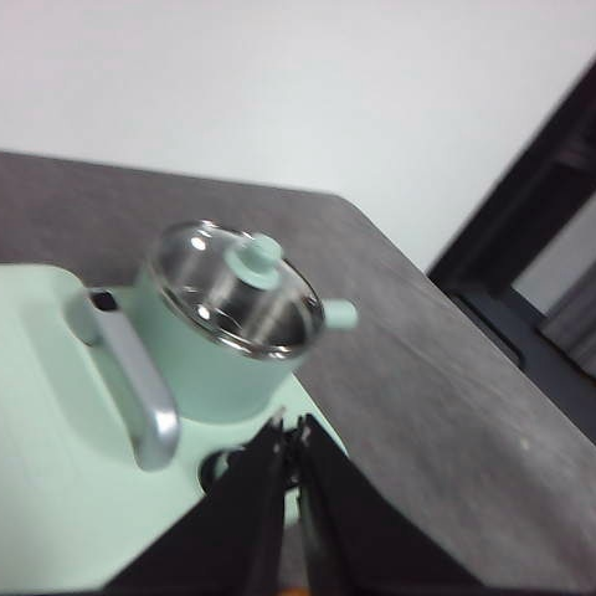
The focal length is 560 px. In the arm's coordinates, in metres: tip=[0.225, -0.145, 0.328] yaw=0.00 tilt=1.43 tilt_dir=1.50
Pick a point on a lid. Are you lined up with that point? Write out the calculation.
Lid: at (225, 278)
Where the gripper would land if lowered straight down: below the image
Offset right in the image ≈ 0.006 m
Offset up in the image ≈ 0.322 m
Image right, in the arm's axes = (cos(yaw), sin(yaw)) = (cos(0.00), sin(0.00)) = (1.000, 0.000)
Image up, in the arm's axes = (-sin(yaw), cos(yaw)) = (0.000, 1.000)
Move = offset right × image right + offset up × image up = 0.006 × (1.000, 0.000) + 0.322 × (0.000, 1.000) = (0.006, 0.322) m
Goal = tip + move = (0.225, -0.145) + (0.006, 0.322) = (0.231, 0.177) m
Distance to move = √(0.006² + 0.322²) = 0.322 m
Lined up (within 0.02 m)? 0.322 ≥ 0.02, so no
